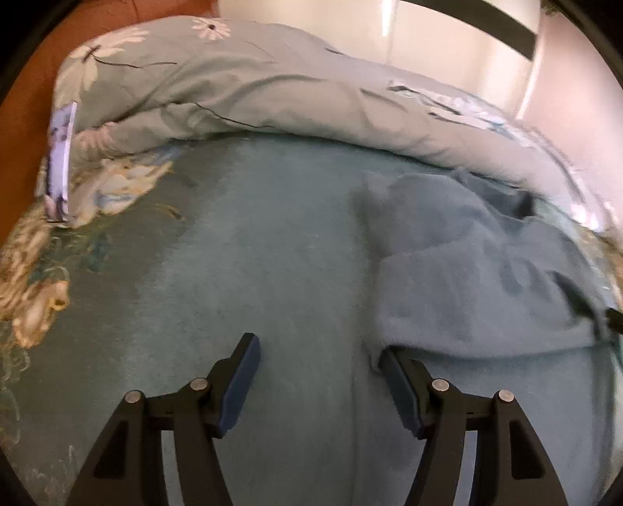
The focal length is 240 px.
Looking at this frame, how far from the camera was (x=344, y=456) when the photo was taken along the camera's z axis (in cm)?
9.2

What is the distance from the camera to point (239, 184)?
0.208 m

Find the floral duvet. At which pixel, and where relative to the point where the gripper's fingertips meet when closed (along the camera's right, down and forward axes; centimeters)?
(241,90), offset (-9.9, -28.2, 11.2)

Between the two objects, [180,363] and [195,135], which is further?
[195,135]

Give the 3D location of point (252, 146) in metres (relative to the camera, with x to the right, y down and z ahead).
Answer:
(-0.076, -0.154, 0.255)

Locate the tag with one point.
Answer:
(60,164)

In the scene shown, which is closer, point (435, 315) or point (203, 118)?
point (435, 315)

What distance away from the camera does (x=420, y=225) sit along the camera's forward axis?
0.506ft

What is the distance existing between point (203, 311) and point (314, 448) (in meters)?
0.101

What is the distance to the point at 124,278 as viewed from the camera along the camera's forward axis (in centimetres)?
14.1

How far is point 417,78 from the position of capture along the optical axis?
712 mm

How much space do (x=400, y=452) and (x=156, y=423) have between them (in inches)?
4.43

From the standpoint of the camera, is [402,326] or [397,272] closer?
[402,326]

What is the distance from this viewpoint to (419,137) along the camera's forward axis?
0.259 metres

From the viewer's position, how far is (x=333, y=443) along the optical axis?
3.78 inches

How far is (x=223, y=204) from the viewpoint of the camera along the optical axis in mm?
190

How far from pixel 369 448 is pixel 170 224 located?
0.710ft

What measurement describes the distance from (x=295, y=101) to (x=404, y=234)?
23.4cm

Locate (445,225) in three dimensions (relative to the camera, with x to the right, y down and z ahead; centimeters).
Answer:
(9.2, -3.3, 14.9)
